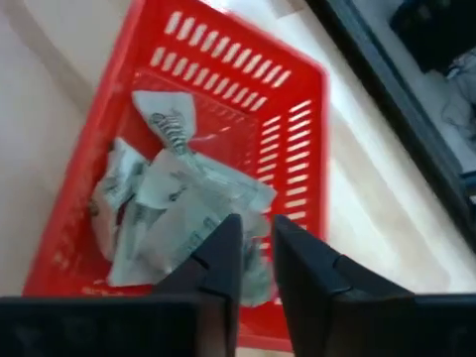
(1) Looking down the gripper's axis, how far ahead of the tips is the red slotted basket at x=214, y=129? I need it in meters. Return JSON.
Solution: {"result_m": 0.108}
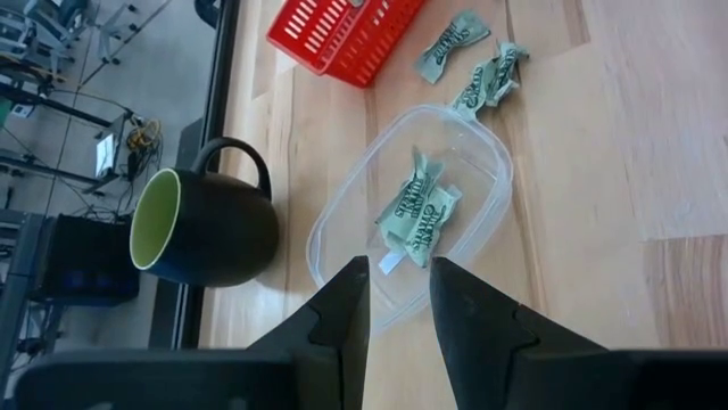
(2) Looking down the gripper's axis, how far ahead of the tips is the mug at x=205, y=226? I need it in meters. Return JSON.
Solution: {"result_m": 0.168}
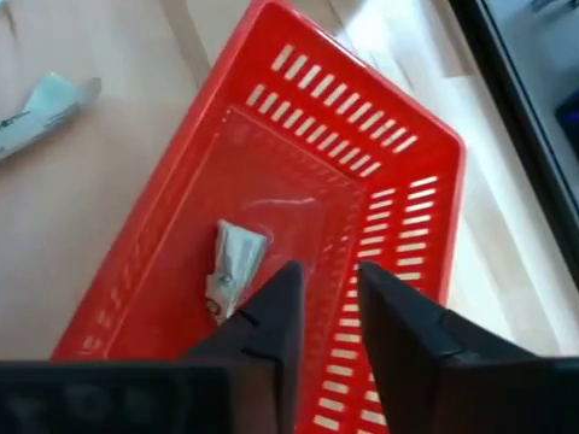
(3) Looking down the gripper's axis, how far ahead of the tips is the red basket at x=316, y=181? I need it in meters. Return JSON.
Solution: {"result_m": 0.100}
